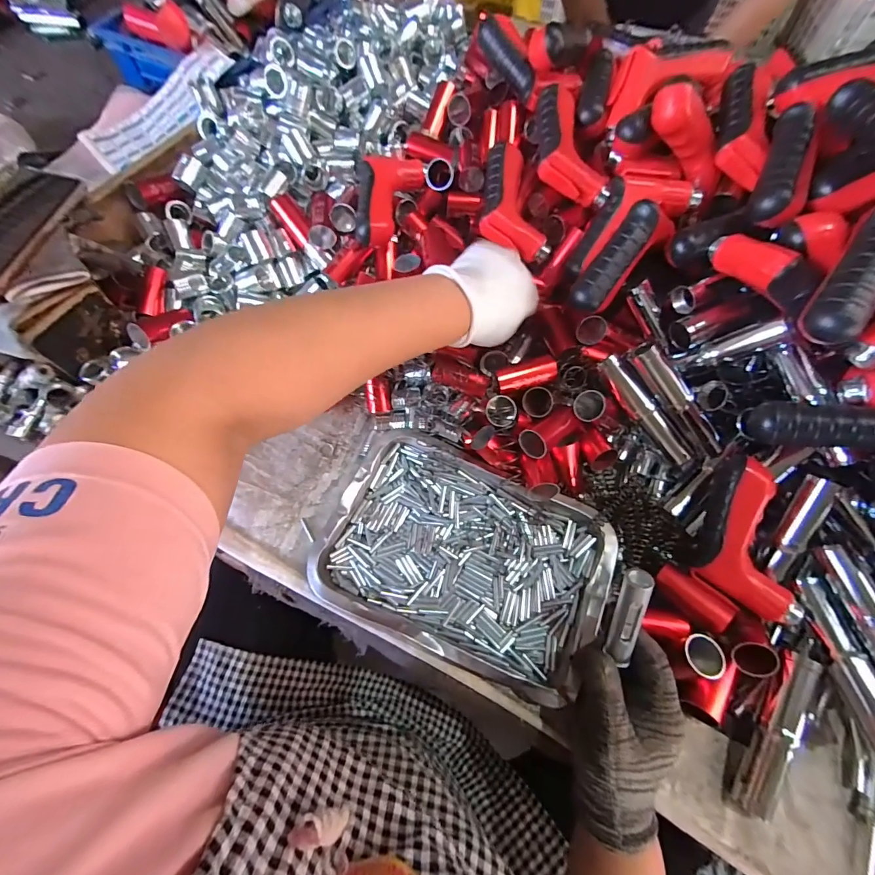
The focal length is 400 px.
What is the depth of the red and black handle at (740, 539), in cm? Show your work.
Endpoints: (769, 471), (712, 587)
True size ≈ 10.9 cm
Size in the image = √((769 - 712)² + (587 - 471)²) = 129 px
Distance from the camera = focal length · true size / size in the image = 400 · 10.9 / 129 = 33.8 cm
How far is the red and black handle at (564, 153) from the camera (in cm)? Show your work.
Endpoints: (543, 89), (591, 206)
True size ≈ 13.9 cm
Size in the image = √((591 - 543)² + (206 - 89)²) = 126 px
Distance from the camera = focal length · true size / size in the image = 400 · 13.9 / 126 = 44.1 cm
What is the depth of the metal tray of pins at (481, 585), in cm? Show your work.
Endpoints: (338, 505), (602, 622)
True size ≈ 27.2 cm
Size in the image = √((602 - 338)² + (622 - 505)²) = 289 px
Distance from the camera = focal length · true size / size in the image = 400 · 27.2 / 289 = 37.6 cm
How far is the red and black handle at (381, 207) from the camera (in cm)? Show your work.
Endpoints: (378, 155), (378, 248)
True size ≈ 10.4 cm
Size in the image = 248 - 155 = 93 px
Distance from the camera = focal length · true size / size in the image = 400 · 10.4 / 93 = 44.7 cm
